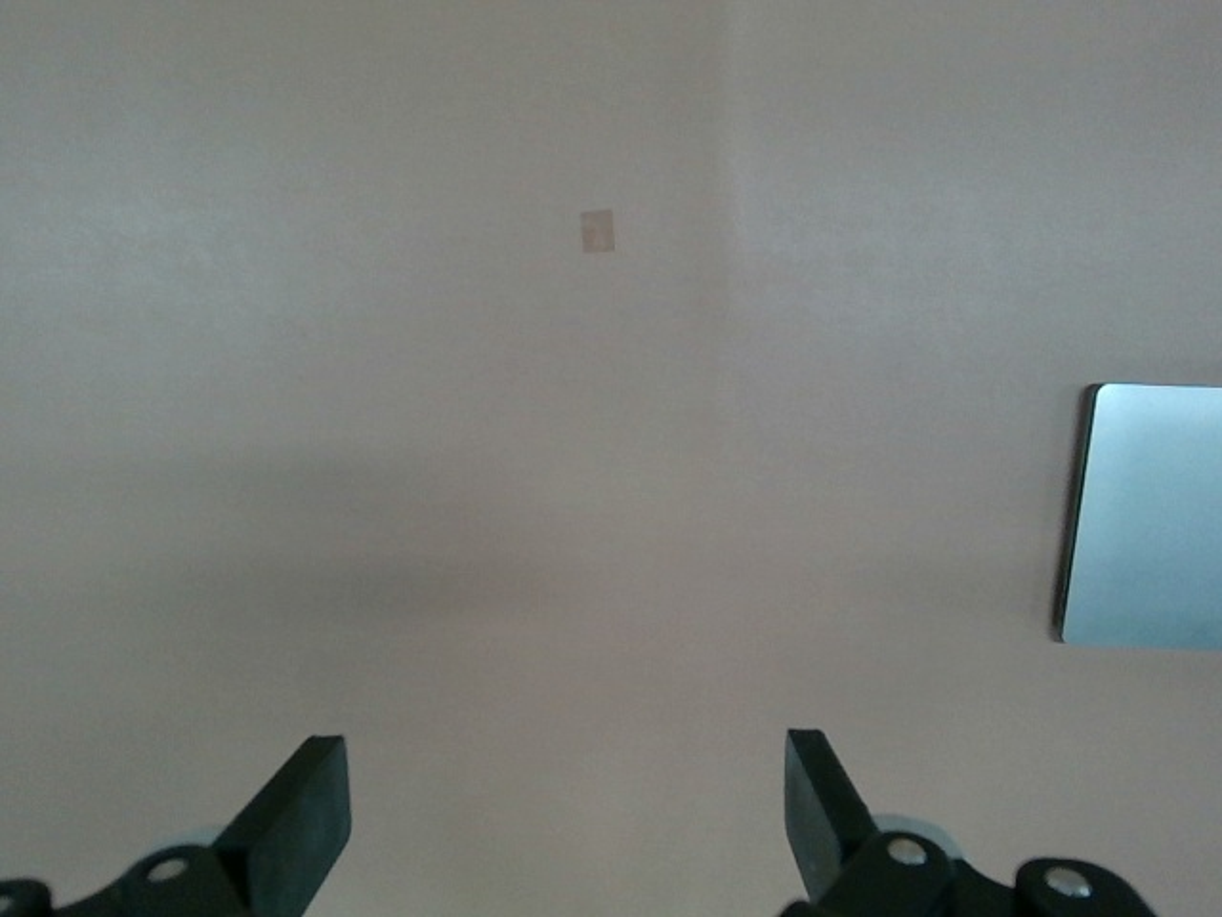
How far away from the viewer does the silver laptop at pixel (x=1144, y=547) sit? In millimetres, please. about 579 mm
